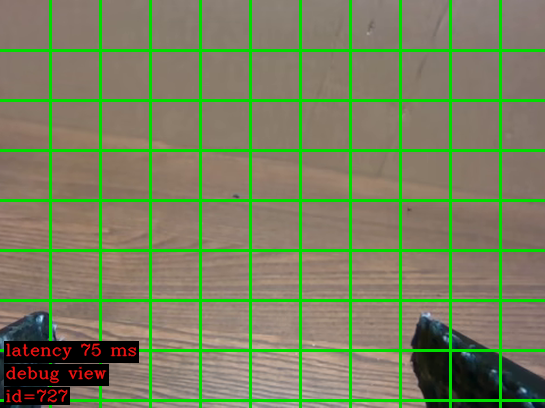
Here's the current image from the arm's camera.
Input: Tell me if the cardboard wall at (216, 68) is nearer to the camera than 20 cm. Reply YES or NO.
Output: NO
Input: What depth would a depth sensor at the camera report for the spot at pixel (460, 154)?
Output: around 67.4 cm
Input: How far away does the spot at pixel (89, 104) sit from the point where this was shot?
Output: around 56.0 cm
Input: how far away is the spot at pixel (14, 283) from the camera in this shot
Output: around 28.9 cm
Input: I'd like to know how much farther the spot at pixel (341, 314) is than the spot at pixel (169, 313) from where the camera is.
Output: around 4.8 cm
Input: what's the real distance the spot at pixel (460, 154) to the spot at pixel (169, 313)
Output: around 58.3 cm
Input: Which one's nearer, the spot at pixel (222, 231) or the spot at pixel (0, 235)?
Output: the spot at pixel (0, 235)
